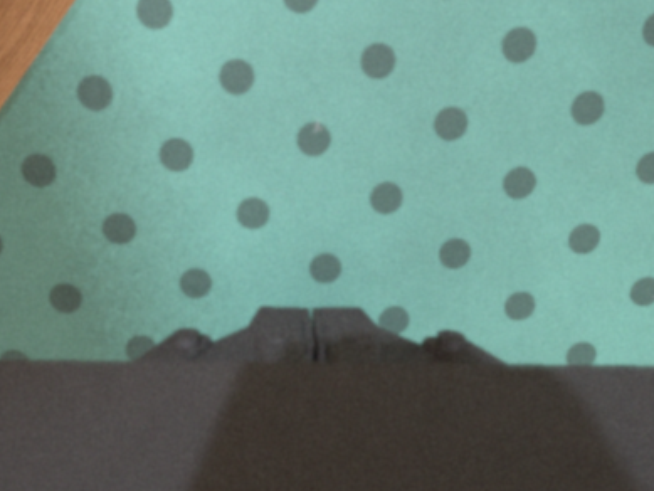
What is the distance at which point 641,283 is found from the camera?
124 mm

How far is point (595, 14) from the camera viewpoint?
10.5cm

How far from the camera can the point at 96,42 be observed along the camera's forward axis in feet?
0.309

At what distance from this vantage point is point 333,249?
0.369ft

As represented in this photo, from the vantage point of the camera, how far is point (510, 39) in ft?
0.341

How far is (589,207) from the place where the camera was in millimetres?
117

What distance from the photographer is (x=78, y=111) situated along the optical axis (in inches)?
3.84

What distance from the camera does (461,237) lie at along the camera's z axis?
0.378 feet

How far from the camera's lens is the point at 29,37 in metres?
0.624
